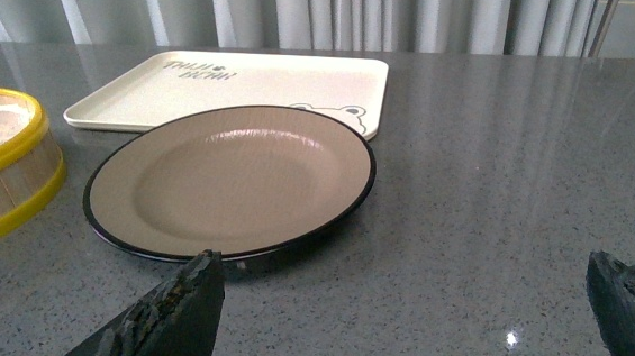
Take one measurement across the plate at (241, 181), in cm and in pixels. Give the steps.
True size ≈ 21.6 cm
Edge pixels: (87, 216), (371, 151)
Apparent size = √((371 − 87)² + (216 − 151)²) = 291 px
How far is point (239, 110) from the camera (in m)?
0.447
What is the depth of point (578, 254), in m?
0.343
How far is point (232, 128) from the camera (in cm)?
44.0
